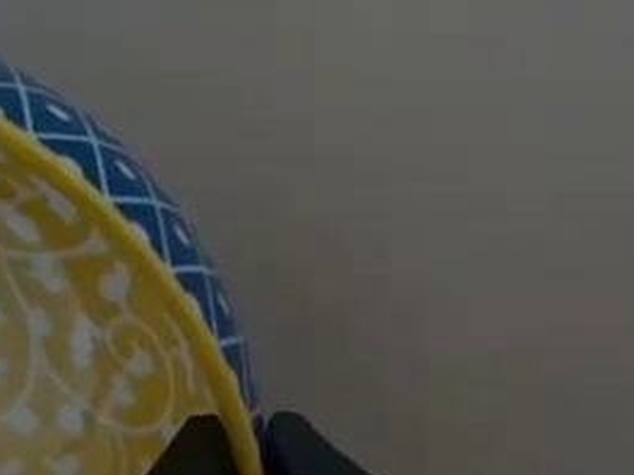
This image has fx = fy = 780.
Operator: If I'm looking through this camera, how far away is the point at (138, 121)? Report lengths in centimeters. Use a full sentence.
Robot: The point at (138, 121) appears at a camera distance of 16.7 centimeters.
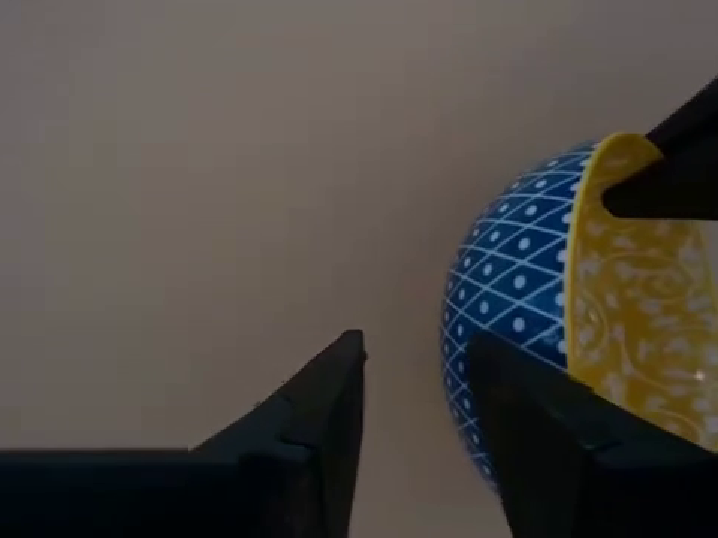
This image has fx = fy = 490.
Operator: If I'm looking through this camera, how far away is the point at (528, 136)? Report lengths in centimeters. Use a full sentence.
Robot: The point at (528, 136) appears at a camera distance of 21.3 centimeters.
